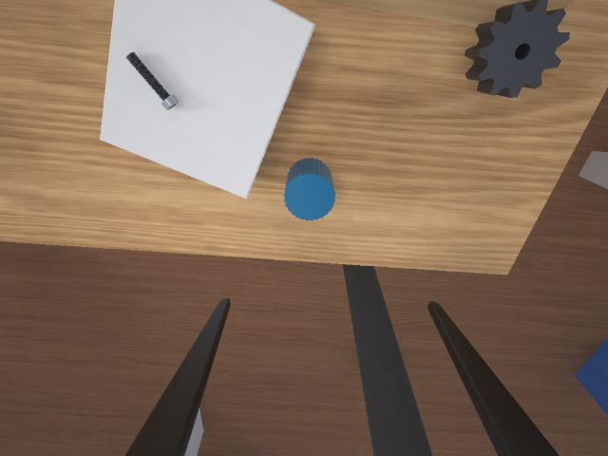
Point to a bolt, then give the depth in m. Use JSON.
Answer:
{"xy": [152, 82], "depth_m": 0.144}

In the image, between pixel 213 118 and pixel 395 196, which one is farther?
pixel 395 196

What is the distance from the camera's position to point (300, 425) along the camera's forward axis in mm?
2039

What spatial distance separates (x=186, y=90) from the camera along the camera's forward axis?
15.0cm

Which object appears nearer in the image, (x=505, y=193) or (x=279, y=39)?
(x=279, y=39)

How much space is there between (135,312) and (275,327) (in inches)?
28.24

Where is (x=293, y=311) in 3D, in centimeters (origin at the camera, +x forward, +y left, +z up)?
(149.6, 5.5, -41.8)

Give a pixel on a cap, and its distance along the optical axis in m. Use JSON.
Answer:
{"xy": [309, 189], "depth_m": 0.181}

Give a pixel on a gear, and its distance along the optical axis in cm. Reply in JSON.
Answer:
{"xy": [503, 44], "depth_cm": 15.4}

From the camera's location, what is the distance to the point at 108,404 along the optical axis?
1938 millimetres

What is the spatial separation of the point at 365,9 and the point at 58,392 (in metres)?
2.61

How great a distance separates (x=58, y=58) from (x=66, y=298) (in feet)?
5.63

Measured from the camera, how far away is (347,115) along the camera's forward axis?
0.19 metres

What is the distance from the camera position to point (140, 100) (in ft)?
0.50

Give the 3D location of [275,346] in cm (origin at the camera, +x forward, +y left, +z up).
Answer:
(163.2, 15.9, -64.8)

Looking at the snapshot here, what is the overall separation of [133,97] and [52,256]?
5.242 ft

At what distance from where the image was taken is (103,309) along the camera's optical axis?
1.50 meters

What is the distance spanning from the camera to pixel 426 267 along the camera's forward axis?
24.9cm

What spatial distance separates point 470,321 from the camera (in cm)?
151.8

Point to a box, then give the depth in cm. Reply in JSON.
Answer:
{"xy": [210, 82], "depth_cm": 14.8}

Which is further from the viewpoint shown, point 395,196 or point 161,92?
point 395,196
